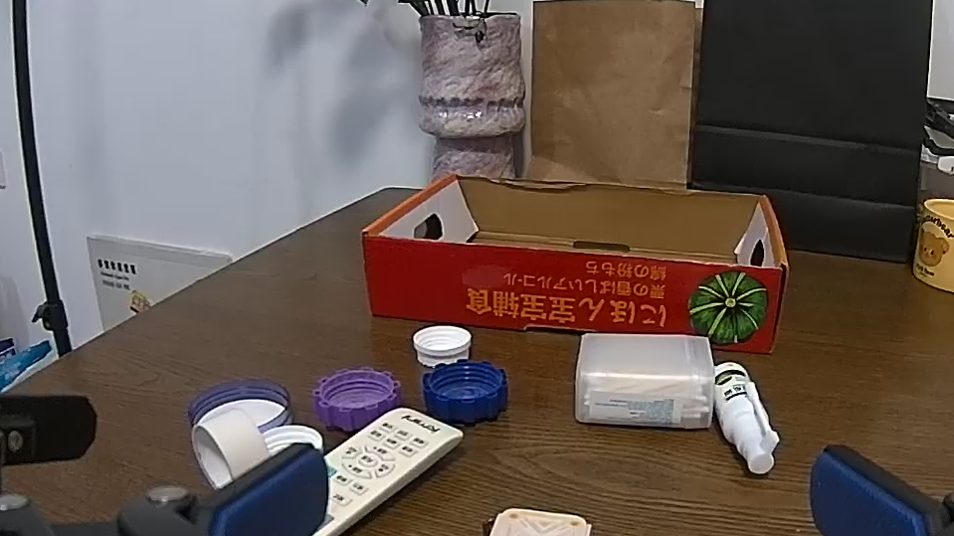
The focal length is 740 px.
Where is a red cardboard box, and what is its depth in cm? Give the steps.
Position in the image: (511, 255)
Edge pixels: (362, 238), (785, 276)
Span in the image = sqrt((785 - 362)^2 + (276 - 238)^2) = 425 px
True span ≈ 32.0 cm
Distance from the camera = focal length * true span / span in the image = 740 * 32.0 / 425 = 55.7 cm
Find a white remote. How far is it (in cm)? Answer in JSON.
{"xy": [390, 452], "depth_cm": 37.0}
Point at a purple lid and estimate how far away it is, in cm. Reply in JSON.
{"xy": [351, 399], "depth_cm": 42.9}
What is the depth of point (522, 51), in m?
0.912
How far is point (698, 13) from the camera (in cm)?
80.6
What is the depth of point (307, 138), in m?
1.055
